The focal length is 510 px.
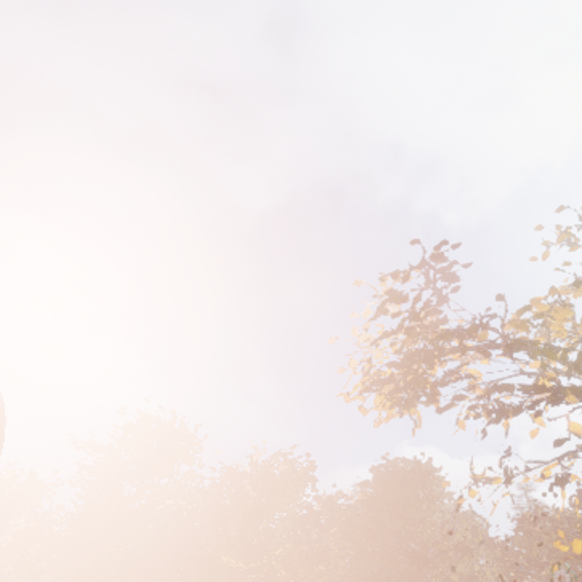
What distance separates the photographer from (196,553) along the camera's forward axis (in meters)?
66.2

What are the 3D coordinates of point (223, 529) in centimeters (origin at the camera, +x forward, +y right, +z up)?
(7280, -846, -3291)

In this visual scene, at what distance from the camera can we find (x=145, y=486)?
78.5 metres

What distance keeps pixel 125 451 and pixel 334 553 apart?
1323 inches

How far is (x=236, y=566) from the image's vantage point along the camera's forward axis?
6991 centimetres

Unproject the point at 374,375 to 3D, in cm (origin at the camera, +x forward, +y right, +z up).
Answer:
(3586, 617, -608)

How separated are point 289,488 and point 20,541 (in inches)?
1377

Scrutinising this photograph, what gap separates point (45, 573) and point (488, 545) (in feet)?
179

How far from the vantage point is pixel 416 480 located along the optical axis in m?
64.3

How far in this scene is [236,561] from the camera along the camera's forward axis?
67.1 metres

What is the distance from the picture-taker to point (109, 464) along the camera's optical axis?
79.3 metres

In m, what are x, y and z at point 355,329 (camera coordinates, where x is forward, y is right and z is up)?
(32.26, 4.32, -2.49)

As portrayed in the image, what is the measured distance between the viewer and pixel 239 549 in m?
70.2

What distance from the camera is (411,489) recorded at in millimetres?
61860

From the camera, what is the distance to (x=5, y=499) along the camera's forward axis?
212 feet

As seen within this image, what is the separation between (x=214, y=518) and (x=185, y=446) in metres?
12.1

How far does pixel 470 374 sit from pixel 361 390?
8.01 metres
